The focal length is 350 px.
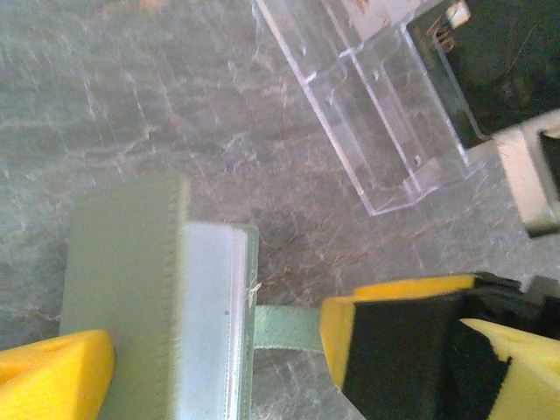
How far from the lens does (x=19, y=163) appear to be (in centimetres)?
14.1

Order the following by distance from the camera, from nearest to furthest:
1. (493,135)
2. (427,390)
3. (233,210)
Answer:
(427,390) < (233,210) < (493,135)

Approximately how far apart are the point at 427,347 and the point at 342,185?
0.130 metres

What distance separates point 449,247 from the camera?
10.56 inches

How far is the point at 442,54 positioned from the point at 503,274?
20.5cm

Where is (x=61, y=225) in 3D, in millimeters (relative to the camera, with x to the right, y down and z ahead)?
(-91, 6, 145)

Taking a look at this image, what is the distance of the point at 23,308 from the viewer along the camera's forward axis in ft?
0.441

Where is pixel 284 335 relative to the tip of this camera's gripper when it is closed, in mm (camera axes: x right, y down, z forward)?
(4, 33, 93)

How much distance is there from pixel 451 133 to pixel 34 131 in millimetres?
223

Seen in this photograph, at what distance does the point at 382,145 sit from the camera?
23.5 centimetres

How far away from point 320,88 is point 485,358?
0.188m

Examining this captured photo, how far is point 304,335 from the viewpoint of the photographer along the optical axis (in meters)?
0.192

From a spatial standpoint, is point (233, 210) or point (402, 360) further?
point (233, 210)

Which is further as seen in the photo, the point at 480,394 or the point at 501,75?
the point at 501,75

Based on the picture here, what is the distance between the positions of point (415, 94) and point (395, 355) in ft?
0.522

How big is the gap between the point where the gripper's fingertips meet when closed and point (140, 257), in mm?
44

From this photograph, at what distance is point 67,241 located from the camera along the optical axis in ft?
0.476

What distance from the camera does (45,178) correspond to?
14.4 cm

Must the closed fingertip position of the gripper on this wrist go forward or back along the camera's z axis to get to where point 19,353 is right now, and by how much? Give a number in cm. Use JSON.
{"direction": "back", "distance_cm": 1.8}

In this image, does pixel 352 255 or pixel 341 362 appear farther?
pixel 352 255

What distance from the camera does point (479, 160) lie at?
0.700 ft

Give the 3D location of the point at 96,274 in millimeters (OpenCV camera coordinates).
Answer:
(-53, 19, 101)

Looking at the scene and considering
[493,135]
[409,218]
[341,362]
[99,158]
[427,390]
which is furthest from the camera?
[409,218]

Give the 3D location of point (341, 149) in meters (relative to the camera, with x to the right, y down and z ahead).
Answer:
(0.044, -0.041, 0.228)

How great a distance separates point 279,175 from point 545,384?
15.6 centimetres

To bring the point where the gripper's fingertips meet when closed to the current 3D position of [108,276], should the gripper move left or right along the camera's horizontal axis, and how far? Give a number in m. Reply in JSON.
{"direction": "left", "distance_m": 0.049}

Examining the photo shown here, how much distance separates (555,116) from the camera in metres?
0.187
